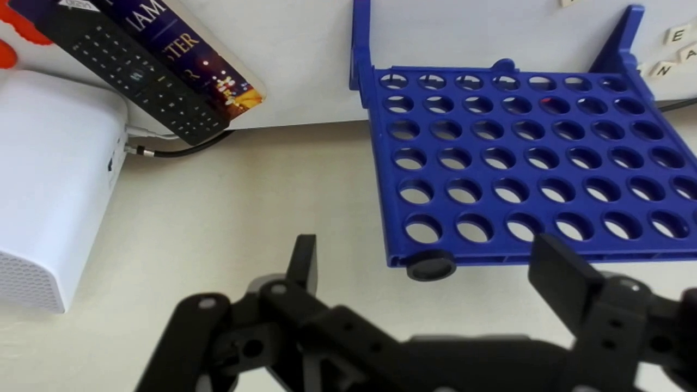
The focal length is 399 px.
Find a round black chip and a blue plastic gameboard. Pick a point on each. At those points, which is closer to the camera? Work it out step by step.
Round black chip: pixel (431, 267), depth: about 23.5 cm
Blue plastic gameboard: pixel (526, 173), depth: about 28.5 cm
Comparison: 23.5 < 28.5
Closer to the camera: round black chip
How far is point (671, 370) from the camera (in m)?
0.114
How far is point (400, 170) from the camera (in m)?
0.276
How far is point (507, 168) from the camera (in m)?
0.294
